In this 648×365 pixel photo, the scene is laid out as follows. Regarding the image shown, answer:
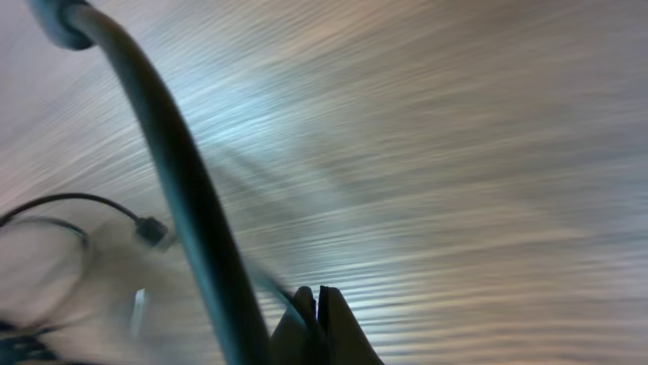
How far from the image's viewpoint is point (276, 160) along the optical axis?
195mm

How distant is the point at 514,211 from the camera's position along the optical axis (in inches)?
6.10

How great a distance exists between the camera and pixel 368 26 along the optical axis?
155 millimetres

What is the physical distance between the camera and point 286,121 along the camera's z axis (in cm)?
18.5

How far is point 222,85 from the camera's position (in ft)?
0.637

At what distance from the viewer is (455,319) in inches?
7.19

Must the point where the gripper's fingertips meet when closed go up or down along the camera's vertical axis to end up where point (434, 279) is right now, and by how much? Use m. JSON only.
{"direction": "down", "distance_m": 0.019}

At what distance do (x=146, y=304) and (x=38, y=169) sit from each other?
153mm

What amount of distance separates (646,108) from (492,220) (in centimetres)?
7.2

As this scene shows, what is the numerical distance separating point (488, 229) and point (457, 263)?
0.081 ft

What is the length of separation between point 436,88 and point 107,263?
303 millimetres

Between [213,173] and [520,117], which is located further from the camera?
[213,173]

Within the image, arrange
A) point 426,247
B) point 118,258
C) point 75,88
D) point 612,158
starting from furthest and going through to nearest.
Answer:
point 118,258 > point 75,88 > point 426,247 > point 612,158

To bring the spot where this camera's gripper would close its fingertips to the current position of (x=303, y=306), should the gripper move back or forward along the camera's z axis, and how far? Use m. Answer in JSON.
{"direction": "back", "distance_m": 0.018}

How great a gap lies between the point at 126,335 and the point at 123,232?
0.388ft

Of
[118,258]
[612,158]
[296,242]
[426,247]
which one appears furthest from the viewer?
[118,258]

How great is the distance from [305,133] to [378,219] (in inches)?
2.46

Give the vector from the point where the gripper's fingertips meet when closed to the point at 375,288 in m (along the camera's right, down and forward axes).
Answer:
(0.033, 0.029, 0.101)

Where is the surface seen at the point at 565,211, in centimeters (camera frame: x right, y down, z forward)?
(11.1, 1.3, 14.7)

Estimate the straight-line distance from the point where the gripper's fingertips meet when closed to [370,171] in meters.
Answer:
0.094

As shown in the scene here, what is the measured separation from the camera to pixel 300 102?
179mm

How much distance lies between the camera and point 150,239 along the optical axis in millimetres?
259

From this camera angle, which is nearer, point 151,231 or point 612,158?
point 612,158

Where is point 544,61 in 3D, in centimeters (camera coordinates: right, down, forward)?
(9.2, -5.0, 13.4)

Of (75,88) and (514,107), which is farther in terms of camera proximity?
(75,88)

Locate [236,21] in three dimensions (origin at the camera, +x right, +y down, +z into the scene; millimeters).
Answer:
(-46, -88, 179)

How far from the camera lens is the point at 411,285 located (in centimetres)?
18.6
